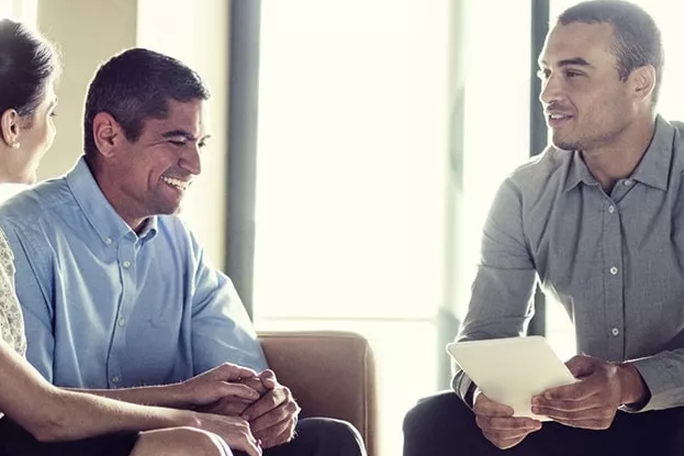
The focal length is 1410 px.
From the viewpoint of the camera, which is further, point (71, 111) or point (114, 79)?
point (71, 111)

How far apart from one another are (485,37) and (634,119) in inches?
56.5

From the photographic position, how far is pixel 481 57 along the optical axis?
13.1 ft

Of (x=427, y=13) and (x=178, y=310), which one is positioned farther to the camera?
(x=427, y=13)

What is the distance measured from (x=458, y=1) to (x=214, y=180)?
0.87m

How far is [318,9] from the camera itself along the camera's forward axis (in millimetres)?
4216

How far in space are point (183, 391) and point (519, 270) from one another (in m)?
0.73

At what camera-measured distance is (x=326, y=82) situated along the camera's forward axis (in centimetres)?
422

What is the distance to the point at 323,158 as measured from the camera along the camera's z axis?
13.8ft

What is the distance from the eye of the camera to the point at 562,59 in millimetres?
2618

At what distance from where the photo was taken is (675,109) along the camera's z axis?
157 inches

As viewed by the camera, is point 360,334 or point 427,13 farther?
point 427,13

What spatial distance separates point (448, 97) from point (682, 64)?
671mm

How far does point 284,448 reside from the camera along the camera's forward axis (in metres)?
2.32

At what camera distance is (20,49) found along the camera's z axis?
2111mm

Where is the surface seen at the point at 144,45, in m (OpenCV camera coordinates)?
(-0.53, -0.49, 3.84)

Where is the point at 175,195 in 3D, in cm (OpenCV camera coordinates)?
(-29, -6, 244)

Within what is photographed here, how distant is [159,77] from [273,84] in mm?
1801

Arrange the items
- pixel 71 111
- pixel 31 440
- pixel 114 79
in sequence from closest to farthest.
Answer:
pixel 31 440 → pixel 114 79 → pixel 71 111

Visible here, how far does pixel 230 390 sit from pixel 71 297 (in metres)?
0.33

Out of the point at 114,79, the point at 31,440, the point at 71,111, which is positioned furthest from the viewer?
the point at 71,111

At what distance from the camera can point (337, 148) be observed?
166 inches

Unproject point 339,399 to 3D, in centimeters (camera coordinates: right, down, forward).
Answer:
(0, 31, 257)
